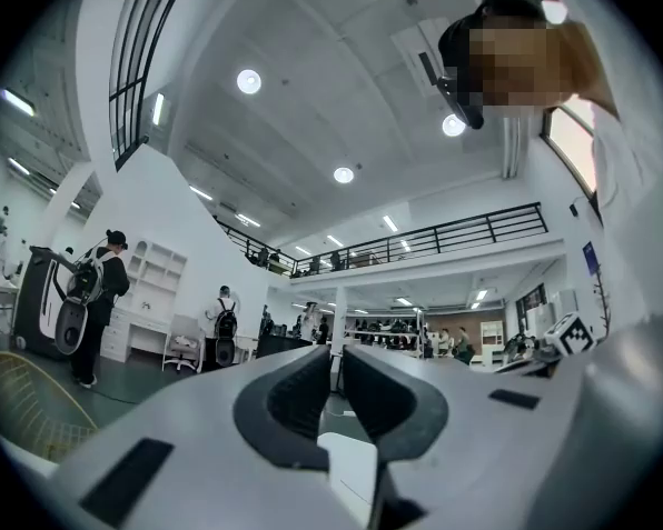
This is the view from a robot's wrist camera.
[request] Give me the depth of the surface at column 297, row 110. (Unit: cm)
[reply] 366
[request] What is the distance between the surface at column 297, row 110 and the surface at column 185, row 201, measured point to point? (Unit: cm)
[reply] 381
[request] I want to know how far the surface at column 185, row 201 is from the camera. (Unit: cm)
[reply] 275
